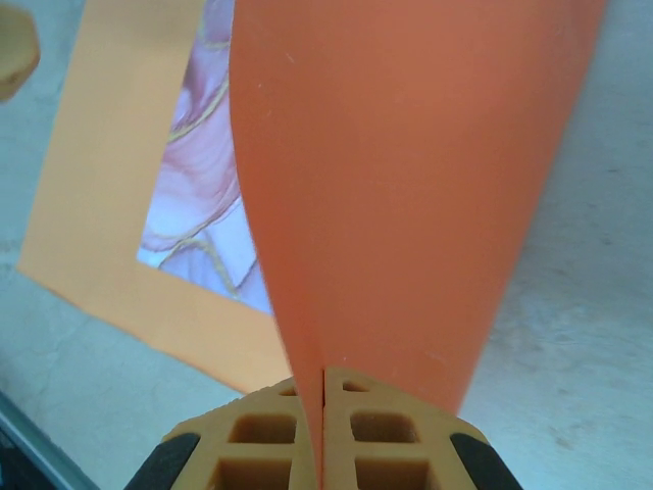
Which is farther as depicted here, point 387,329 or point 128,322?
point 128,322

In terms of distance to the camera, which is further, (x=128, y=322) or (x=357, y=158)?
(x=128, y=322)

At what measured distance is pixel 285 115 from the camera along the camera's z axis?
16.8 cm

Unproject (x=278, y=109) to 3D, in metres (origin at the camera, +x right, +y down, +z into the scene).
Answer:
(-0.019, -0.055, 0.168)

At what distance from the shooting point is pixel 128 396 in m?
0.286

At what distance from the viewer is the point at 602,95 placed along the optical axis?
0.582 ft

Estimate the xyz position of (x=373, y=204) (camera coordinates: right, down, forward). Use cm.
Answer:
(2.2, -1.6, 17.5)

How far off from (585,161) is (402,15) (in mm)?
104

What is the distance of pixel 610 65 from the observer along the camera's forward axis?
0.581ft

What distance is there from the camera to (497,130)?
0.181m

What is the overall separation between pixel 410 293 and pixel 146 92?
0.265m

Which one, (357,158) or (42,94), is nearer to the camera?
(357,158)

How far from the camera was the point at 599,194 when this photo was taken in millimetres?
174

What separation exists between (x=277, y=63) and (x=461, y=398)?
17.3cm

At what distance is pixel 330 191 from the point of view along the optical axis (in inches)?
6.67

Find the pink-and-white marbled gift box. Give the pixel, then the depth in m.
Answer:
(209, 194), 0.181 m

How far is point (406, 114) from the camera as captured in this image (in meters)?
0.180

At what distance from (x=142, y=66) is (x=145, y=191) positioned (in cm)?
10.4
